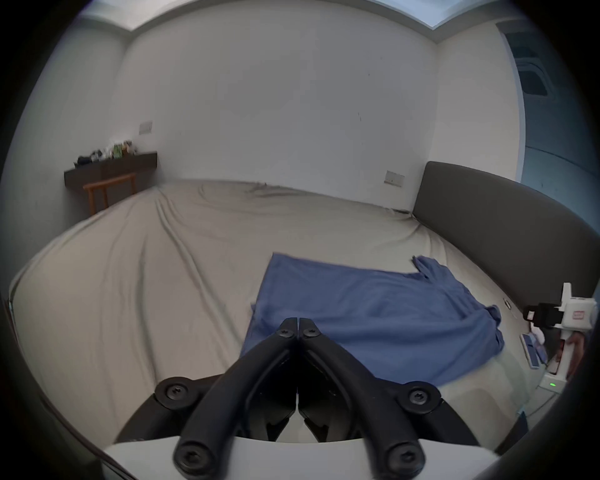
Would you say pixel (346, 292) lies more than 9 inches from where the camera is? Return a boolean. True
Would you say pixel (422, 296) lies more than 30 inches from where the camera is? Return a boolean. False
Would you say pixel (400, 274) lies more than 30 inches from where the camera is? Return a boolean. False
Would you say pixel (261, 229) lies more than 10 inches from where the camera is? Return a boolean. True
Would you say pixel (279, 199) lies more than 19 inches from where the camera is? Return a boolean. True
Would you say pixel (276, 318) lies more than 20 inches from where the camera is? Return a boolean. False
